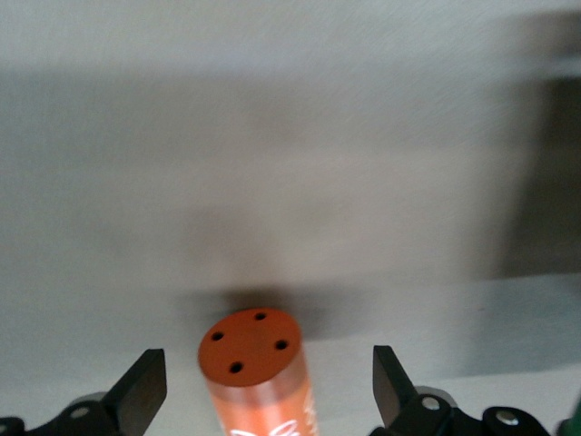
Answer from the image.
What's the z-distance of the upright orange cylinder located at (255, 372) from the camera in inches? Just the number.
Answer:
5.5
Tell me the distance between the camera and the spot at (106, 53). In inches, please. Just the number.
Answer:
4.6
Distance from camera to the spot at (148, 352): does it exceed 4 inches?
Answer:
Yep
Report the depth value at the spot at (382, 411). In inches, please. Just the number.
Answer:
5.4
